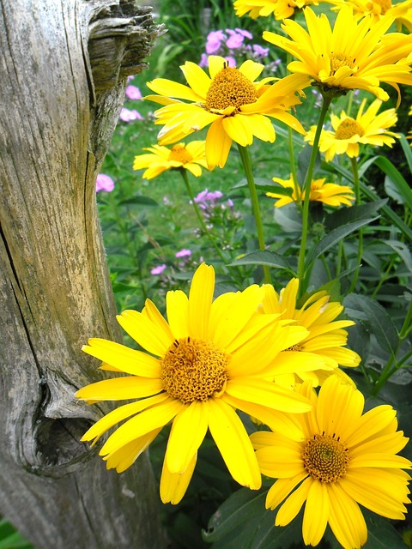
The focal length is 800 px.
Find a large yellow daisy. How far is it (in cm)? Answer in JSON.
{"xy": [196, 380], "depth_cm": 23.3}
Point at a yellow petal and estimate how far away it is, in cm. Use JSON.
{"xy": [120, 389], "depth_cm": 23.7}
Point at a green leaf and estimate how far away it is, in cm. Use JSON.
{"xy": [336, 237], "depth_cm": 27.6}
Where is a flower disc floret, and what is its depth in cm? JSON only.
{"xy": [194, 370], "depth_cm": 23.4}
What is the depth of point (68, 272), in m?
0.257
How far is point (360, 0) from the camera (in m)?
0.301
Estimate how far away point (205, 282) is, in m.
0.249
